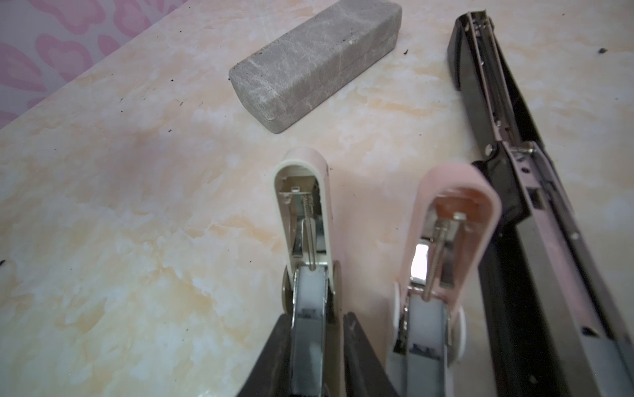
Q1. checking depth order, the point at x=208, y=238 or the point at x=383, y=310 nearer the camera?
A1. The point at x=383, y=310

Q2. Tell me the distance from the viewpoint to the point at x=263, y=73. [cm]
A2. 18.3 cm

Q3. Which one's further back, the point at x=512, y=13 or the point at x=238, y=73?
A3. The point at x=512, y=13

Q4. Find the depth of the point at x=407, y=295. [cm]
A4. 9.5 cm

